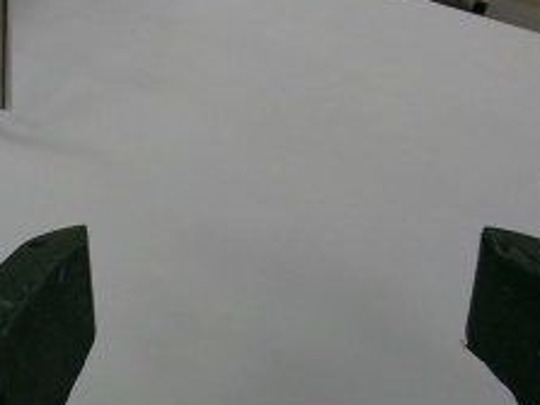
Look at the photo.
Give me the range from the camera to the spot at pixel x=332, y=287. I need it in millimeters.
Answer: That's 189 millimeters.
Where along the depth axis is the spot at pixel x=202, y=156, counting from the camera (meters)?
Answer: The spot at pixel x=202, y=156 sits about 0.231 meters away.
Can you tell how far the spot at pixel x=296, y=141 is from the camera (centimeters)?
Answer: Around 25.0 centimeters.
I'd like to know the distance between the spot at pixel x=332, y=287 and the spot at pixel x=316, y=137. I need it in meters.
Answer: Estimated: 0.091 meters.
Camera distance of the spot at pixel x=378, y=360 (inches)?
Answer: 6.7 inches or so.
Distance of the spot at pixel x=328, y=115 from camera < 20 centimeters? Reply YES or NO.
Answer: NO
